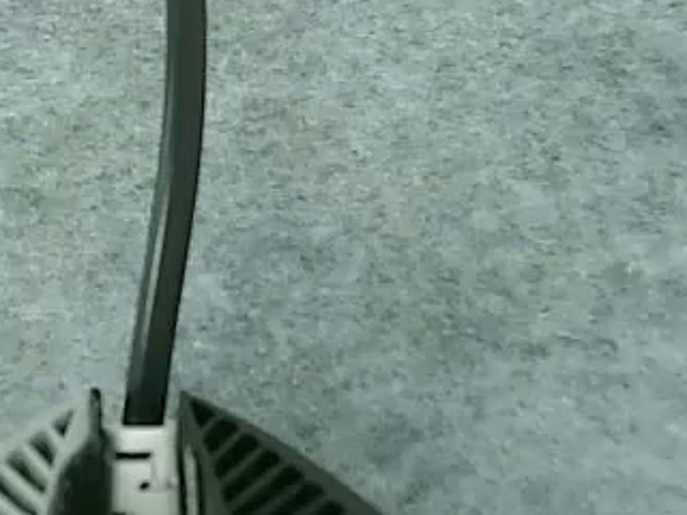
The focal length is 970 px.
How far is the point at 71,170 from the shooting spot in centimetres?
20.5

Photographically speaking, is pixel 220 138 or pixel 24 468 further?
pixel 220 138

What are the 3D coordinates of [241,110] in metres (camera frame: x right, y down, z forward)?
(-0.023, -0.033, 0.216)

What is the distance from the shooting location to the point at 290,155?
8.24 inches

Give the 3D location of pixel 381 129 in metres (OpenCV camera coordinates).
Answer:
(0.008, -0.028, 0.215)

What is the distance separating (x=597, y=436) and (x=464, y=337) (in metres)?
0.029

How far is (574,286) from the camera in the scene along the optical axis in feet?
0.654

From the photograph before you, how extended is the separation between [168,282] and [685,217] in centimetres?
12.1

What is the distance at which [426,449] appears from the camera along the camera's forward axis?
180 millimetres

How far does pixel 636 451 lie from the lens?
0.184 metres

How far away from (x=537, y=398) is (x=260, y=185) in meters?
0.070

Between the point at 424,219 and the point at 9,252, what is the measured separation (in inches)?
3.40

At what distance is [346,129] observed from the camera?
0.214 meters

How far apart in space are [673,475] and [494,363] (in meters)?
0.036

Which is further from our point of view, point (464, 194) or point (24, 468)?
point (464, 194)

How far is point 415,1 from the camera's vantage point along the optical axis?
9.24 inches

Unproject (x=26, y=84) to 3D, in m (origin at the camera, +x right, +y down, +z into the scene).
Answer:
(-0.073, -0.040, 0.216)

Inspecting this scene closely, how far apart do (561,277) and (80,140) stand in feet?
0.347

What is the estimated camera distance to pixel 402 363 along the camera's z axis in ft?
0.616

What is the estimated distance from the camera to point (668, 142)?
219 mm
